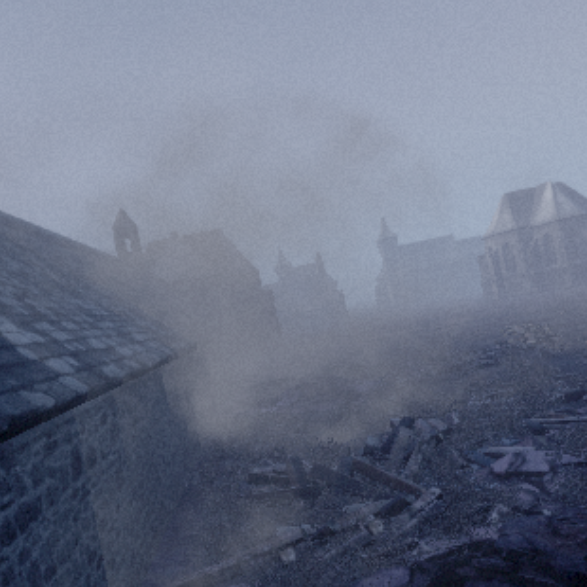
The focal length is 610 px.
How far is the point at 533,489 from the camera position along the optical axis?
915 cm

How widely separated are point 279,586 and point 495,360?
17766mm

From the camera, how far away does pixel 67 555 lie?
5.55 meters

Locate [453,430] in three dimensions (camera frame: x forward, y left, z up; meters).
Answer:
(12.61, -3.18, -2.85)

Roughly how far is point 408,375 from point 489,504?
47.0 feet

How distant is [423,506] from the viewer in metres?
8.19

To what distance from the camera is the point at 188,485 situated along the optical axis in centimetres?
1278

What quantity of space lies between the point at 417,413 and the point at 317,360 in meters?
23.1

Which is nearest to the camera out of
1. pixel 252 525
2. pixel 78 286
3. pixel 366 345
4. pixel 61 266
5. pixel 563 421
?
pixel 252 525

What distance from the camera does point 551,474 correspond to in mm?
9041

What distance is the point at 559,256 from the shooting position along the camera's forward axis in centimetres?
7128

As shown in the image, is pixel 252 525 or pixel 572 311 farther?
pixel 572 311

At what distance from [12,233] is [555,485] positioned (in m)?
16.5

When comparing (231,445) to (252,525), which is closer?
(252,525)

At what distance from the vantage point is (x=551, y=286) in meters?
72.0

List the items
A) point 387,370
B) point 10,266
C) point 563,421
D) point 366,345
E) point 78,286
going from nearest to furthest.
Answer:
1. point 10,266
2. point 563,421
3. point 78,286
4. point 387,370
5. point 366,345

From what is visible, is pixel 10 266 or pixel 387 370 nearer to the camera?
pixel 10 266

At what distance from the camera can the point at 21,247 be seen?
15697mm

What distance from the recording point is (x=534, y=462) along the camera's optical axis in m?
9.74

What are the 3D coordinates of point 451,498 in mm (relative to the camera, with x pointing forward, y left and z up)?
(8629, -2175, -2924)

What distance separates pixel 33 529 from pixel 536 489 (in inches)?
284

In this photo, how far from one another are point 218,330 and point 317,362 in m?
7.22

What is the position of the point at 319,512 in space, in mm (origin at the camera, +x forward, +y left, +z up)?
(8240, -323, -3046)
